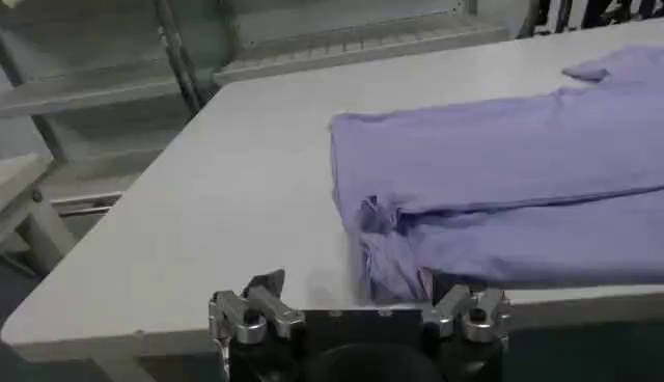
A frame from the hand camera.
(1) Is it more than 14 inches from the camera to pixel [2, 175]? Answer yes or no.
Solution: Yes.
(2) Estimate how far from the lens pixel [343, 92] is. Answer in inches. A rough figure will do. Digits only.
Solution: 22
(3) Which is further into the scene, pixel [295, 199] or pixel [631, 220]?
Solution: pixel [295, 199]
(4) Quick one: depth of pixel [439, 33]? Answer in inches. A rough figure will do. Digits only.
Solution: 42
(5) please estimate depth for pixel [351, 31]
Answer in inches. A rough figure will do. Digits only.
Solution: 50
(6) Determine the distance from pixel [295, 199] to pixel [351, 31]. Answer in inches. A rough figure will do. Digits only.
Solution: 45
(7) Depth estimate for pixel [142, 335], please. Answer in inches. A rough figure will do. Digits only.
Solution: 9
